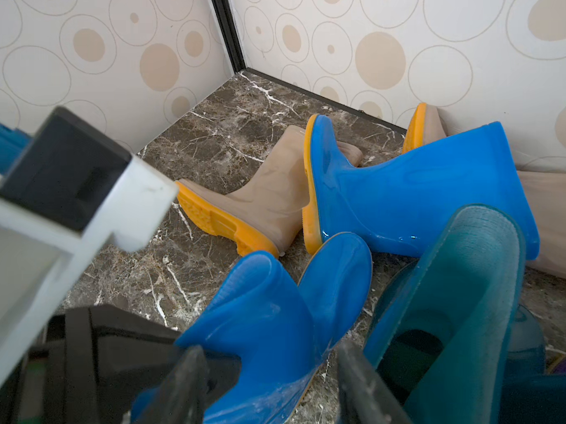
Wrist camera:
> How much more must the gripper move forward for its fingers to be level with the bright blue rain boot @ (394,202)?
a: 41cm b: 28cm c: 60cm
b
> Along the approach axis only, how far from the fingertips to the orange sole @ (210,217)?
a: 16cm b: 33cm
b
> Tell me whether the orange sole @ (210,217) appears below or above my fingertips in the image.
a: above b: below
a
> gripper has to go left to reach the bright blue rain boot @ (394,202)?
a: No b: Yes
a
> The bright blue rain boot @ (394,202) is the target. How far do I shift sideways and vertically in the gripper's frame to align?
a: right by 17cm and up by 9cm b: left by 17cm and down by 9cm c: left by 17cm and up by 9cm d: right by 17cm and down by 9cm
d
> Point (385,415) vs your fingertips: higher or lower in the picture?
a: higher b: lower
b
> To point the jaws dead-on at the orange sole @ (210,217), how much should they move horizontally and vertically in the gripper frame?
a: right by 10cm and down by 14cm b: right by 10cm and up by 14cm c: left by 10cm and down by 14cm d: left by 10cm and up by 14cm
c
